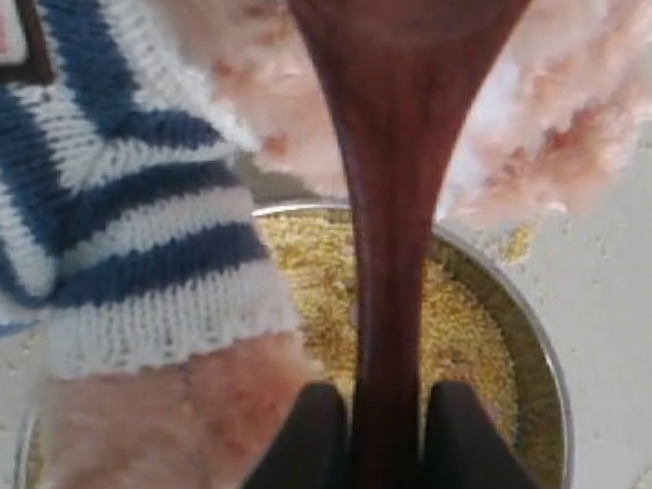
Operator: Quick one: depth of the point at <481, 274>?
Robot: about 23.4 centimeters
Operator: how far is the spoon near <402, 46> from the bowl near <545, 369> in real life
Robot: about 14.9 centimeters
Operator: The bowl near <545, 369> is less than 40 centimeters from camera, true? Write 1 for yes and 0 for no.
Robot: 1
